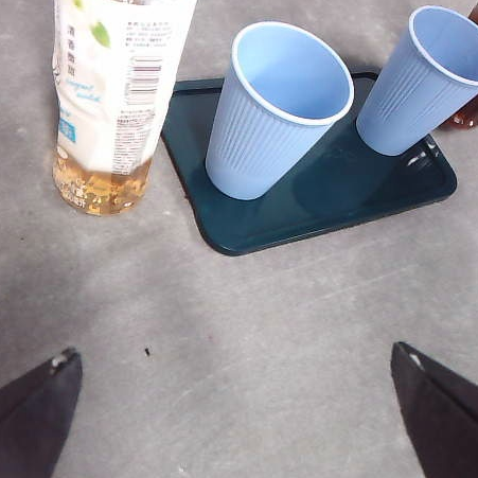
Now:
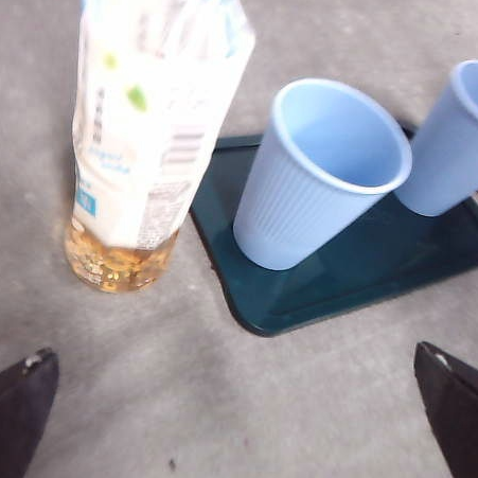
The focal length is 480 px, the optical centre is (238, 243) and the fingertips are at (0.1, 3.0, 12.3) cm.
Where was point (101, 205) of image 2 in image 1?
[79, 132]
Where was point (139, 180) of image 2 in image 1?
[109, 108]
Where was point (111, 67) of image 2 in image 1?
[79, 7]
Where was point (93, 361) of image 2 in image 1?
[81, 270]
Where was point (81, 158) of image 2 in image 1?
[60, 89]
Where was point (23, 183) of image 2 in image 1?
[16, 119]
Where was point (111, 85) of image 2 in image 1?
[80, 23]
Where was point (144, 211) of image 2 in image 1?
[115, 137]
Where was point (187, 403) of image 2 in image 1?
[160, 305]
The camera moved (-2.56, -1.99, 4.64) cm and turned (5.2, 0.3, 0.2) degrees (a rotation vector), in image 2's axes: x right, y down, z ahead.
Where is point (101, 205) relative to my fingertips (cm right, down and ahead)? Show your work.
Same point in image 1: (79, 132)
Lens distortion: small
Without the rotation = (79, 132) rotated by (-5.2, -0.3, -0.2) degrees = (79, 177)
Disparity in y = 177 - 205 = -28 px
Pixels from centre = 177 - 243 = -66 px
Depth = (focal length * move down - pixels from centre * move ahead) / disparity = (480 * (-1.99) - (-66) * 4.64) / (-28) = (-955.2 - (-306.24)) / (-28) = -648.96 / (-28) = 23.2 cm
Right of the camera = (x - centre x) * depth / focal length = (101 - 238) * 23.2 / 480 = -6.6 cm
Down from the camera = (y - centre y) * depth / focal length = (205 - 243) * 23.2 / 480 = -1.8 cm
Offset = (right, down, depth) - fingertips = (-6.6, -1.8, 23.2) - (0.1, 3.0, 12.3) = (-6.7, -4.8, 10.9) cm
Would the fingertips close on that exact spot? no
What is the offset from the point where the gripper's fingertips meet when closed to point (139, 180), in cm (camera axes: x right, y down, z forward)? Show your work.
Same point in image 1: (109, 108)
Lens distortion: small
Without the rotation = (109, 108) rotated by (-5.2, -0.3, -0.2) degrees = (109, 154)
Disparity in x = 109 - 139 = -30 px
Pixels from centre = 109 - 238 = -129 px
Depth = (focal length * move right - pixels from centre * move ahead) / disparity = (480 * (-2.56) - (-129) * 4.64) / (-30) = (-1228.8 - (-598.56)) / (-30) = -630.24 / (-30) = 21.0 cm
Right of the camera = (x - centre x) * depth / focal length = (139 - 238) * 21.0 / 480 = -4.3 cm
Down from the camera = (y - centre y) * depth / focal length = (180 - 243) * 21.0 / 480 = -2.8 cm
Offset = (right, down, depth) - fingertips = (-4.3, -2.8, 21.0) - (0.1, 3.0, 12.3) = (-4.4, -5.8, 8.7) cm
Would the fingertips close on that exact spot? no
